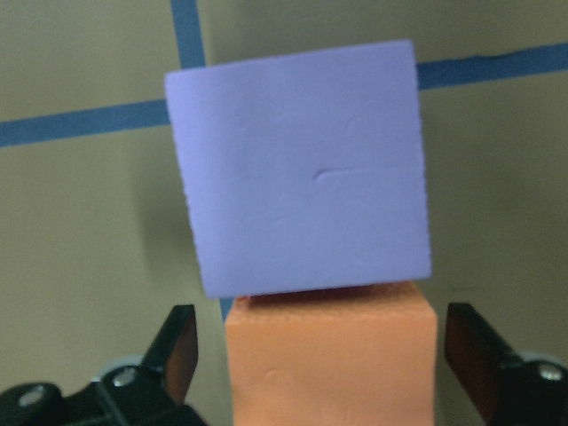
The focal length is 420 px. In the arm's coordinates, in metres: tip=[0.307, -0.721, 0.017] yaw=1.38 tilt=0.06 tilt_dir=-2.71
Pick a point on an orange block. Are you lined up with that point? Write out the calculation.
Orange block: at (338, 357)
Spot straight below the gripper: (321, 312)
Gap right in the image ~ 0.004 m
Gap up in the image ~ 0.006 m, ignoring height (the point only appears below the landing spot because of the viewpoint)
Image right, in the arm's axes = (cos(yaw), sin(yaw)) = (cos(1.38), sin(1.38)) = (0.190, 0.982)
Image up, in the arm's axes = (-sin(yaw), cos(yaw)) = (-0.982, 0.190)
Move = gap right * image right + gap up * image up = 0.004 * (0.190, 0.982) + 0.006 * (-0.982, 0.190) = (-0.005, 0.005) m
New position = tip + move = (0.307, -0.721) + (-0.005, 0.005) = (0.302, -0.716) m
Distance to move = sqrt((-0.005)**2 + 0.005**2) = 0.007 m
Lined up (within 0.02 m)? 0.007 < 0.02, so yes
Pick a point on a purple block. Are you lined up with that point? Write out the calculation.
Purple block: at (300, 157)
Spot straight below the gripper: (321, 312)
Gap right in the image ~ -0.005 m
Gap up in the image ~ 0.060 m
Image right, in the arm's axes = (cos(yaw), sin(yaw)) = (cos(1.38), sin(1.38)) = (0.190, 0.982)
Image up, in the arm's axes = (-sin(yaw), cos(yaw)) = (-0.982, 0.190)
Move = gap right * image right + gap up * image up = -0.005 * (0.190, 0.982) + 0.060 * (-0.982, 0.190) = (-0.060, 0.006) m
New position = tip + move = (0.307, -0.721) + (-0.060, 0.006) = (0.247, -0.715) m
Distance to move = sqrt((-0.060)**2 + 0.006**2) = 0.060 m
Lined up (within 0.02 m)? 0.060 >= 0.02, so no
